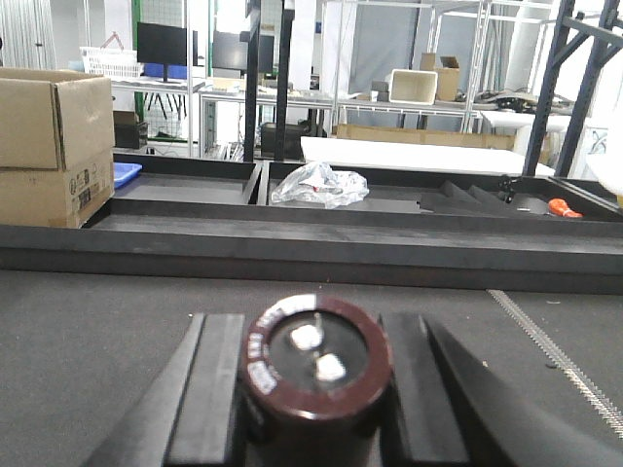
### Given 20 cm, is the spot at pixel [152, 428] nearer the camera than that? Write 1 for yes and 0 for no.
1

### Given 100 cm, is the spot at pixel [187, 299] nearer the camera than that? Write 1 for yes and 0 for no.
1

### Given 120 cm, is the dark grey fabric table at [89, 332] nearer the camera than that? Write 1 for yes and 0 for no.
1

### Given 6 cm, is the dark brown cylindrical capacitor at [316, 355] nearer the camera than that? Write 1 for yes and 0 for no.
0

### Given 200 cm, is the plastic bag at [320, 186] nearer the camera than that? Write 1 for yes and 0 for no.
1

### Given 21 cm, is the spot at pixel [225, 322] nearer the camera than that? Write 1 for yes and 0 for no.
1

